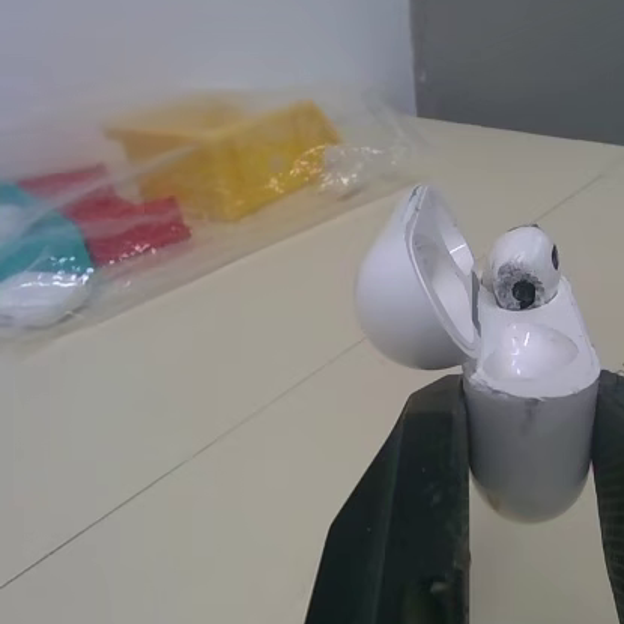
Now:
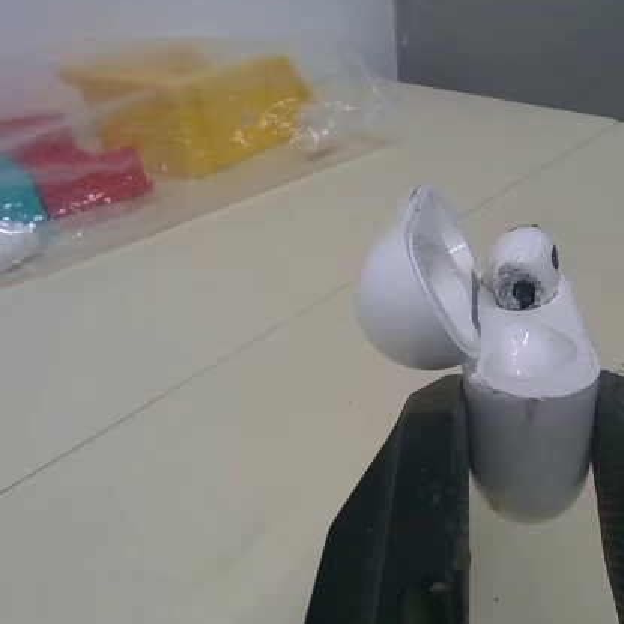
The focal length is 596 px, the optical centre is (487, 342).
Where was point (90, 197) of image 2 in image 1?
[137, 248]
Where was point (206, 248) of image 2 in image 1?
[246, 293]
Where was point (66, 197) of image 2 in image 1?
[115, 249]
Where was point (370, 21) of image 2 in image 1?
[390, 63]
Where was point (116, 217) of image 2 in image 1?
[160, 265]
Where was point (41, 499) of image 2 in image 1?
[109, 543]
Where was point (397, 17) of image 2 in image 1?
[415, 57]
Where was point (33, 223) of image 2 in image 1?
[86, 275]
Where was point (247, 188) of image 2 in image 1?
[280, 232]
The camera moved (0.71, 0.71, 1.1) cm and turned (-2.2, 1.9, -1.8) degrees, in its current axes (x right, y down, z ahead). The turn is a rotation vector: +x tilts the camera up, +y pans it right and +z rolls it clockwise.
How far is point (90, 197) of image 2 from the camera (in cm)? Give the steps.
Match in image 1: (137, 248)
Lens distortion: too large to triangulate
Depth by eye: about 39.3 cm
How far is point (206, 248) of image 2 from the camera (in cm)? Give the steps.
Match in image 1: (246, 293)
Lens distortion: small
Without the rotation = (246, 293) rotated by (2.2, -1.9, 1.8) degrees = (224, 261)
Disparity in x = 224 - 206 = 18 px
Pixels from centre = 224 - 487 = -263 px
Depth = (focal length * move right - pixels from centre * move ahead) / disparity = (596 * 0.71 - (-263) * 1.1) / 18 = (423.16 - (-289.3)) / 18 = 712.46 / 18 = 39.6 cm
